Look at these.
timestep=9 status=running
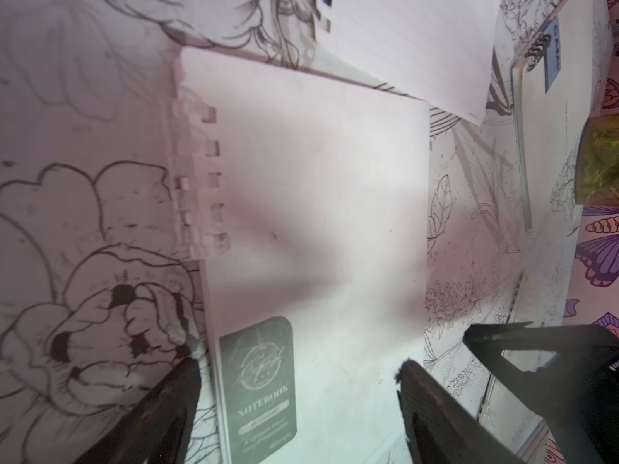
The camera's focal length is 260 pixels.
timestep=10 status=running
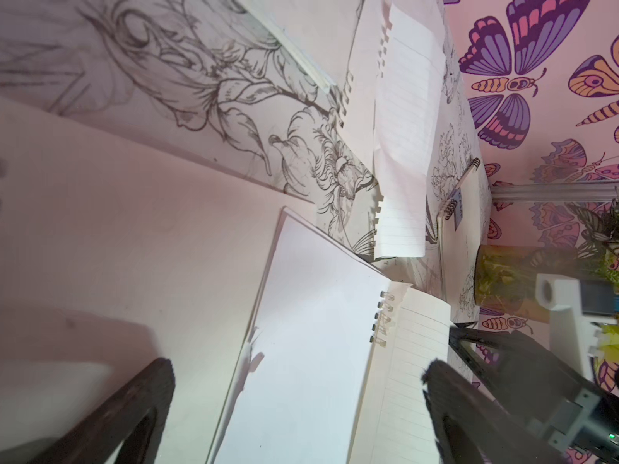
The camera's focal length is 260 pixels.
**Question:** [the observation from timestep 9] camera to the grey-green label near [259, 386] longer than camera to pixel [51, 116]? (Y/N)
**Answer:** Y

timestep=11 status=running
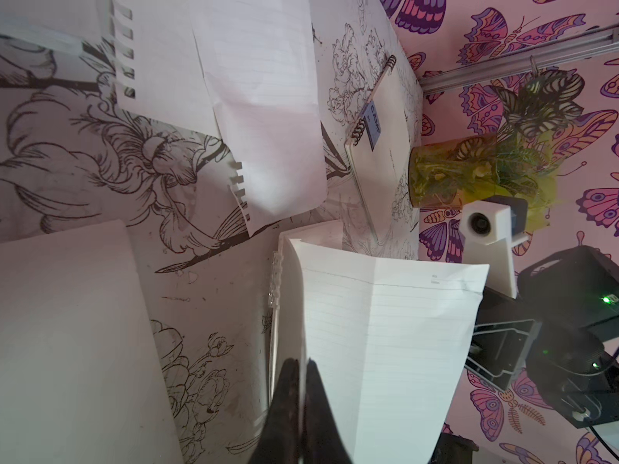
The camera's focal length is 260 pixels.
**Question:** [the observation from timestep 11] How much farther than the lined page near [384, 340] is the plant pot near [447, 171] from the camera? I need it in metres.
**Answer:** 0.392

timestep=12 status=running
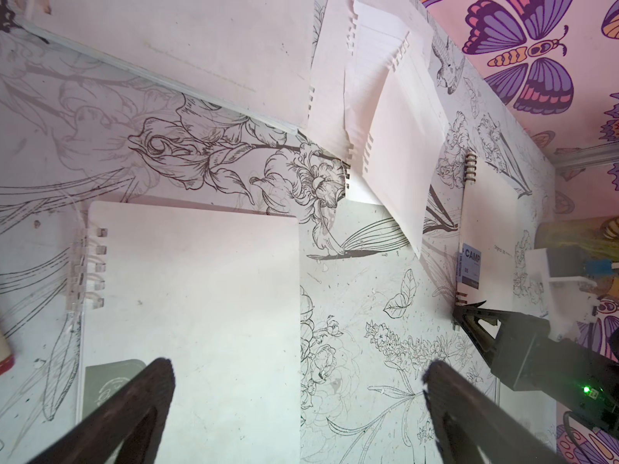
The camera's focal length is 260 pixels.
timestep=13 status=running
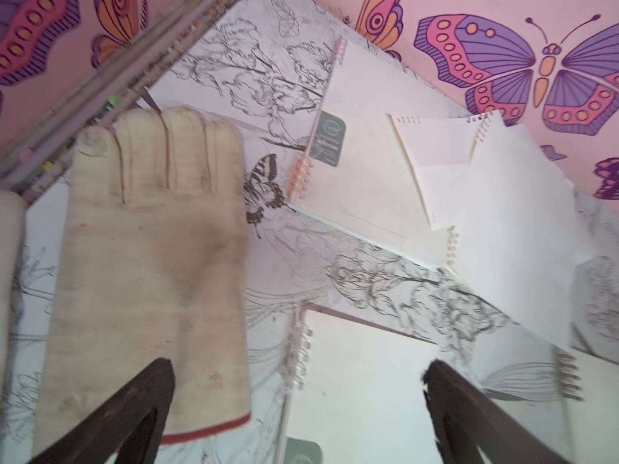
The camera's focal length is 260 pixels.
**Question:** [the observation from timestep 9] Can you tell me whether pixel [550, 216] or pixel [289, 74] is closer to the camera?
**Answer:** pixel [289, 74]

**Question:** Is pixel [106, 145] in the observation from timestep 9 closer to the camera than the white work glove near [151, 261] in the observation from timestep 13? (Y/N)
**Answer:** Y

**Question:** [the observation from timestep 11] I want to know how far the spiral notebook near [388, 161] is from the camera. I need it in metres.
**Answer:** 0.469

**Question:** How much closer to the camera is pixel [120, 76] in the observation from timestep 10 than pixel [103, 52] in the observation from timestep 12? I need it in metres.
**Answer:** 0.065

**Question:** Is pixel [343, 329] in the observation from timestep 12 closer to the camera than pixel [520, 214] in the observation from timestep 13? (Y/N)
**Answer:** Y

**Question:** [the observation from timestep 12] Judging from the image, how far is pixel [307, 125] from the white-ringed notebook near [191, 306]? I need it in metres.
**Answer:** 0.172

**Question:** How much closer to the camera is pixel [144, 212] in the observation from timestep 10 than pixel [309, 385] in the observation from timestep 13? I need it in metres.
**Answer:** 0.121

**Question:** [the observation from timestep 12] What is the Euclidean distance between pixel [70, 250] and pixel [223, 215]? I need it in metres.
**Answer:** 0.090

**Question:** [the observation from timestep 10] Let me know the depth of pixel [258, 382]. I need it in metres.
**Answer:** 0.142

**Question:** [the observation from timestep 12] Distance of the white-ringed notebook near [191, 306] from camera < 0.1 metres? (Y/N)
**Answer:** N

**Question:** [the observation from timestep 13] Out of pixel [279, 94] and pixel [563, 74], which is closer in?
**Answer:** pixel [279, 94]

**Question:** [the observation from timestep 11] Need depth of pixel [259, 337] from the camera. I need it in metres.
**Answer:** 0.217

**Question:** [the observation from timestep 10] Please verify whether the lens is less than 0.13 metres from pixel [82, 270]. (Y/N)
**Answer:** Y

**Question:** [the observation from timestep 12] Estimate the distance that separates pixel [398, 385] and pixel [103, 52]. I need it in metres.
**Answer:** 0.379

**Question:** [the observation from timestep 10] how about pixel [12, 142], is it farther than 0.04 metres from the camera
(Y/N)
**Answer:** Y

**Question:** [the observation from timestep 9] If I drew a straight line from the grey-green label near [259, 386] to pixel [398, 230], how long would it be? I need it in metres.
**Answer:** 0.106

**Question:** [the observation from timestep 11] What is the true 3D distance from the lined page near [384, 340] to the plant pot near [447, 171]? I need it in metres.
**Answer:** 0.506

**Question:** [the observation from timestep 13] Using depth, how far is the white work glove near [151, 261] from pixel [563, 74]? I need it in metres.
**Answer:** 0.546

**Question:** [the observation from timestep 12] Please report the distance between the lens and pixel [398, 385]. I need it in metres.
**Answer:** 0.300

